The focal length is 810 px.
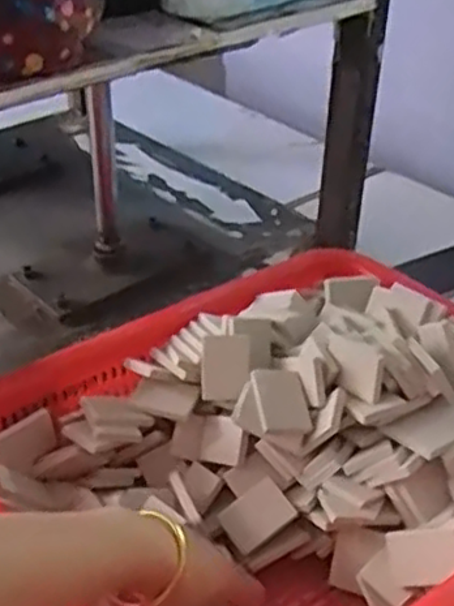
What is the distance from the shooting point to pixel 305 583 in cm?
63.2

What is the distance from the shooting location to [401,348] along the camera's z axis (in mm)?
618

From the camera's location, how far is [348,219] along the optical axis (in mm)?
923

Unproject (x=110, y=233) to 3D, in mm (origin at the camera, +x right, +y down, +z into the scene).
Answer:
(-127, -74, 874)

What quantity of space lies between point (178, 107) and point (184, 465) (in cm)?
83.6

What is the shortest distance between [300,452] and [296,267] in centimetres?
21.0

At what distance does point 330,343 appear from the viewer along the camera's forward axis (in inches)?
25.63

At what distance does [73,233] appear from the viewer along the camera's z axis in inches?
37.49

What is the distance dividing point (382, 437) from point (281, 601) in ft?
0.495

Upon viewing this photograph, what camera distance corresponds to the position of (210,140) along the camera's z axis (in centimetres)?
138.6

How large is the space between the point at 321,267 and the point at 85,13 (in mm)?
315

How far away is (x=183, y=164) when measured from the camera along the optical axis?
114.8cm

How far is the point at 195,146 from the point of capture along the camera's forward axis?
138.5cm

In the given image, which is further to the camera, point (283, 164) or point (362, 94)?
point (283, 164)

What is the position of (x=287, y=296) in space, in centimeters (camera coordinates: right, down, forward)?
(5.4, -0.5, 72.3)

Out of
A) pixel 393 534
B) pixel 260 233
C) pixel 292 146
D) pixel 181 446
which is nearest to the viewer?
pixel 393 534

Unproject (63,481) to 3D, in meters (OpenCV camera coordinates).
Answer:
(-0.139, 0.151, 0.668)

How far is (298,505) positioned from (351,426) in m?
0.075

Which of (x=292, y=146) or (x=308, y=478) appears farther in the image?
(x=292, y=146)

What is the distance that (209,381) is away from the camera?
66.6 cm

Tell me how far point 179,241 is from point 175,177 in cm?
20.4

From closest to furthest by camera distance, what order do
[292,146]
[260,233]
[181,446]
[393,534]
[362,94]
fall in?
[393,534], [181,446], [362,94], [260,233], [292,146]

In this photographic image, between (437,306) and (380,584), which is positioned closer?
(380,584)
